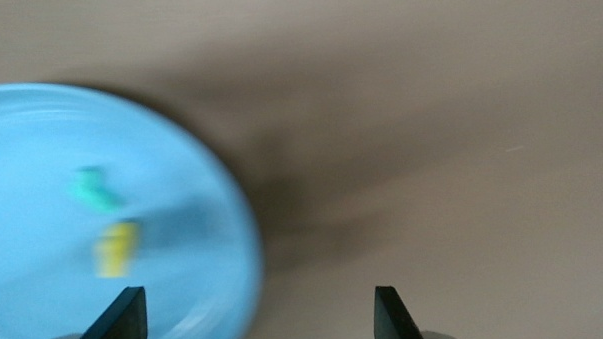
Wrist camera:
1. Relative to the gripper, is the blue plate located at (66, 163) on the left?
Yes
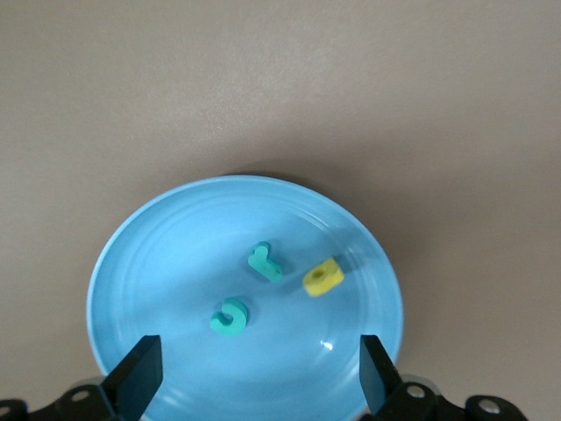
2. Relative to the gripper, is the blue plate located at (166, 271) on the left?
Yes
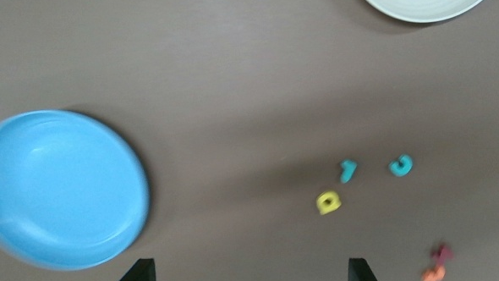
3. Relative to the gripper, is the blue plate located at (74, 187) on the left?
Yes
